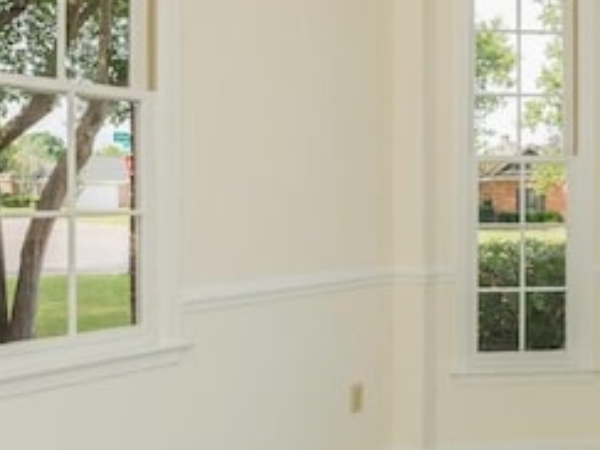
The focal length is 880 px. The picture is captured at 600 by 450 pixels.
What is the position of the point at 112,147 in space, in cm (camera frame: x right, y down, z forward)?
(-63, -27, 319)

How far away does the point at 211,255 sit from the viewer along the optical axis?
3.43 meters

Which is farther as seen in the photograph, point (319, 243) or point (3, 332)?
point (319, 243)

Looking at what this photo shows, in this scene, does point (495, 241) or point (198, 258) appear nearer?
point (198, 258)

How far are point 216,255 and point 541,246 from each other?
181cm

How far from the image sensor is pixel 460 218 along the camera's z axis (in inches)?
172

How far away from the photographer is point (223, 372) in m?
3.50

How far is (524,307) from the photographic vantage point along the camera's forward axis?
14.4 feet

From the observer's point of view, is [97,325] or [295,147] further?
[295,147]

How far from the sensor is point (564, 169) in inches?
172

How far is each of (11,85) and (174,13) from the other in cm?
67

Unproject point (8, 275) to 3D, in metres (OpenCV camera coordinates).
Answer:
(-0.88, 0.16, 2.90)

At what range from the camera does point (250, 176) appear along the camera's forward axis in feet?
11.8

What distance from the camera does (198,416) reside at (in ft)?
11.1

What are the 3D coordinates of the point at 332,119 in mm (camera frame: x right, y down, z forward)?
(157, -472, 4028)

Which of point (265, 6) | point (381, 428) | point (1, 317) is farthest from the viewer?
point (381, 428)

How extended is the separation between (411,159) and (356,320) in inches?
32.6

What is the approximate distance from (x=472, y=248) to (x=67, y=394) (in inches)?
85.5

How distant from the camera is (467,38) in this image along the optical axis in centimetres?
435

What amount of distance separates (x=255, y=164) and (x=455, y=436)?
1792 mm

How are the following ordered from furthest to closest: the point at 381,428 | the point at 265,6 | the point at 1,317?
the point at 381,428 > the point at 265,6 > the point at 1,317

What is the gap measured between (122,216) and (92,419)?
69 centimetres

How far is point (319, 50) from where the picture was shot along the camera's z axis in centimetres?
395
